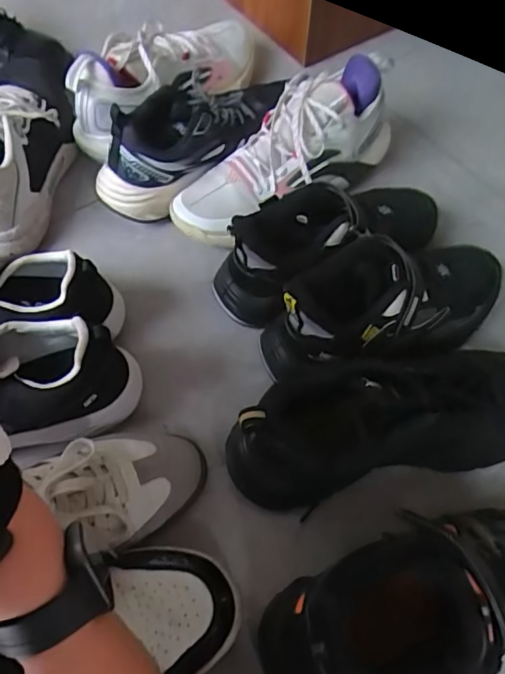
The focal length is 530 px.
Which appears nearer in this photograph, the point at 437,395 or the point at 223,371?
the point at 437,395

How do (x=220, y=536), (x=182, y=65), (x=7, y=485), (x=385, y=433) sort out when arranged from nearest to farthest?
(x=7, y=485), (x=385, y=433), (x=220, y=536), (x=182, y=65)

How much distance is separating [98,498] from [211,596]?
0.115 meters

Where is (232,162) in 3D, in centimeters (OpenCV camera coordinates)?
(-2.3, -20.0, 61.0)

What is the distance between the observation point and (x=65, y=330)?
484mm

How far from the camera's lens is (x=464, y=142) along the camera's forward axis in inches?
27.83

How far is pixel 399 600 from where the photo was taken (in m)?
0.340

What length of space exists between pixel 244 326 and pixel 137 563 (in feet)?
0.828

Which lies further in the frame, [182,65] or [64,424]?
[182,65]

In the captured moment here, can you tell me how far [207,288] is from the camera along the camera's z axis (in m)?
0.585

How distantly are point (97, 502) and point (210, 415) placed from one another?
0.140 metres

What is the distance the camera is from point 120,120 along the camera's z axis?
55.4 centimetres

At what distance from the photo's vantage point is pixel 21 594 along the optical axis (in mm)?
246

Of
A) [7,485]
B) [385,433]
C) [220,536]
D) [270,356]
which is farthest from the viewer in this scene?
[270,356]

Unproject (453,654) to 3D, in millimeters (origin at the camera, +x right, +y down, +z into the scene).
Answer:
(120, 188, 316)

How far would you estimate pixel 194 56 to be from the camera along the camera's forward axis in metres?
0.696

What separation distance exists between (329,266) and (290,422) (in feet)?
0.525

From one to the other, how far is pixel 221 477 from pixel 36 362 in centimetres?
21.3

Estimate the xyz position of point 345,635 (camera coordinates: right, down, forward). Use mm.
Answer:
(59, 190, 339)

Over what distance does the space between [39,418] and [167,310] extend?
17.7 cm

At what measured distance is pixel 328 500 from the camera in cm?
47.9

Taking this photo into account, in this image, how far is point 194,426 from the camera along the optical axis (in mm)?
513
